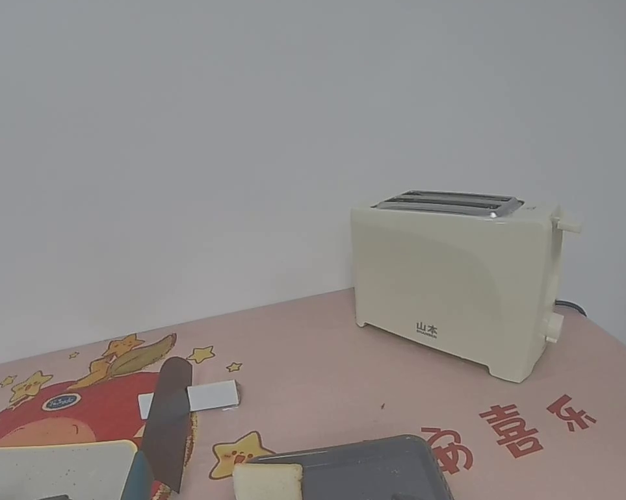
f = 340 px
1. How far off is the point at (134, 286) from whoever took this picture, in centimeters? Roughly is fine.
The point at (134, 286) lies at roughly 51 centimeters from the camera.
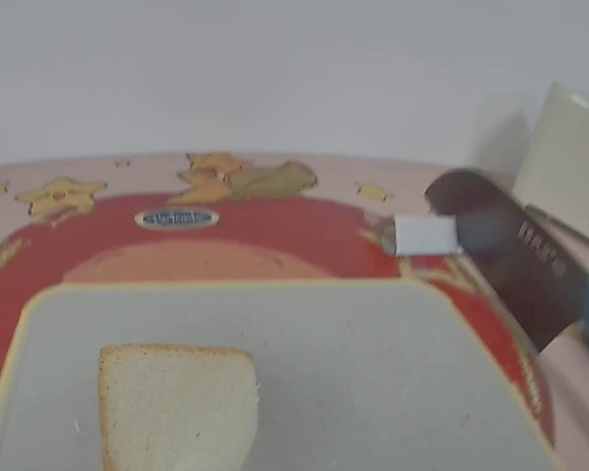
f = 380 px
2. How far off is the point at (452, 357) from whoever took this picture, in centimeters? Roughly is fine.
The point at (452, 357) lies at roughly 22 centimeters from the camera.
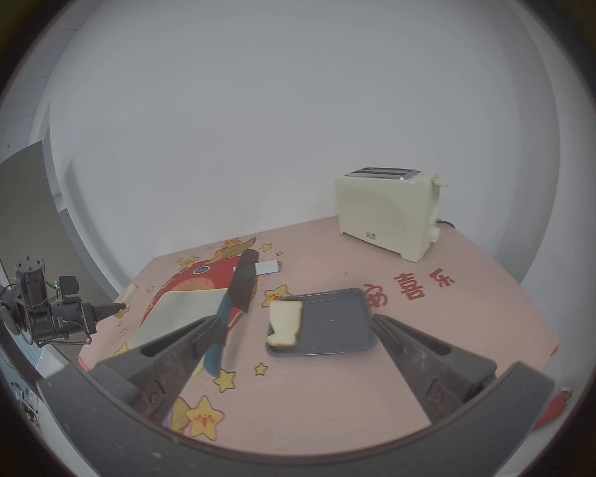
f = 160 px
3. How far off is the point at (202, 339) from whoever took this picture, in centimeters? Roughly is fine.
The point at (202, 339) lies at roughly 7 centimeters from the camera.
